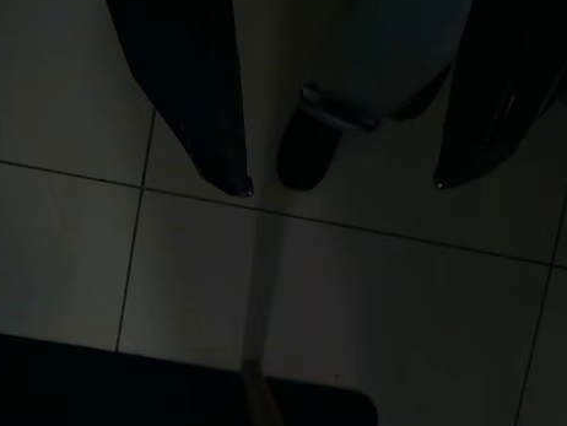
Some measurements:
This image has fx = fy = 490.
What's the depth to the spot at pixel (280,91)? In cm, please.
I'd estimate 66.9 cm.
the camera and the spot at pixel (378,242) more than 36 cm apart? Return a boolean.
true
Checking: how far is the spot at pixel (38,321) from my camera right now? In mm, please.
671 mm or so.
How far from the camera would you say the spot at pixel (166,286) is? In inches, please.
It's 26.6 in away.
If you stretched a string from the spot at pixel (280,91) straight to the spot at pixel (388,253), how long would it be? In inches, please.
I'd say 10.5 in.
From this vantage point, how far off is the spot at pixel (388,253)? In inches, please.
Maybe 26.6 in.
